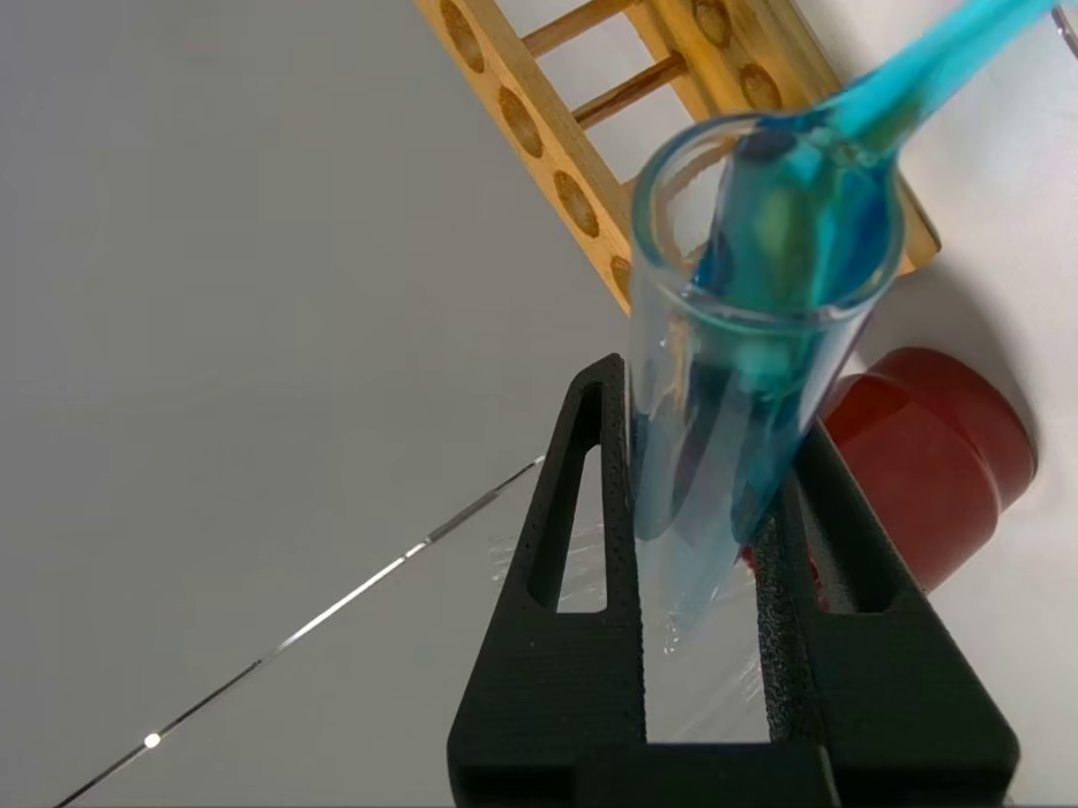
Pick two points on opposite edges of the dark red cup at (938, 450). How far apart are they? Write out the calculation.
Real size ≈ 7.3 cm
Endpoints: (882, 358), (991, 536)
Size in pixels = √((991 - 882)² + (536 - 358)²) = 209 px
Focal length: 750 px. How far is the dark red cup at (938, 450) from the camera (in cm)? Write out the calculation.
Depth = focal length × real size / size in pixels = 750 × 7.3 / 209 = 26.2 cm
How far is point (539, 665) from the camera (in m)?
0.077
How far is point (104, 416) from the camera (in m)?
0.377
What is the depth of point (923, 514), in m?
0.242
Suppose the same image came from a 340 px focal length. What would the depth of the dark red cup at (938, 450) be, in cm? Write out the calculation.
Depth = focal length × real size / size in pixels = 340 × 7.3 / 209 = 11.9 cm
